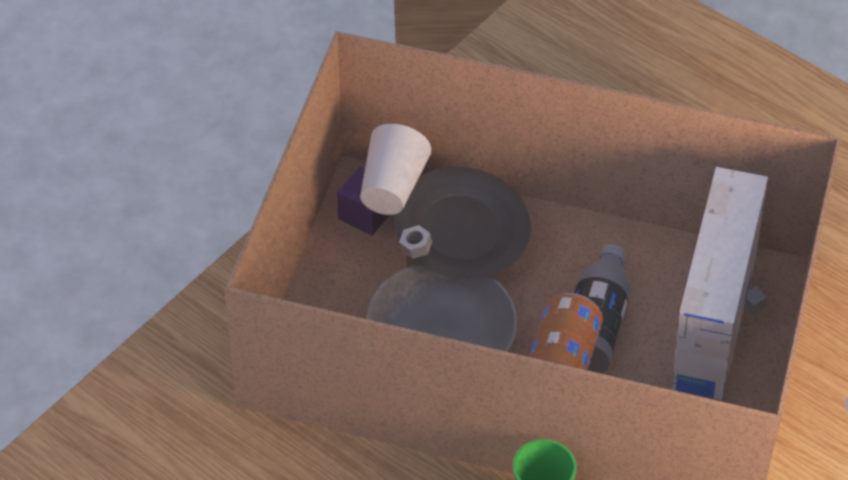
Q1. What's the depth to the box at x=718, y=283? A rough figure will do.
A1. 8 feet

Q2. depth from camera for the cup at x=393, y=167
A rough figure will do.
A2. 8 feet

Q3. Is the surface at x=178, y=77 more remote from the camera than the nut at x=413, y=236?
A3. yes

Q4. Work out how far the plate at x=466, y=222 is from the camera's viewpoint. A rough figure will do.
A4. 9 feet

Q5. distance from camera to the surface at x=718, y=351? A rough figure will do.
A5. 8 feet

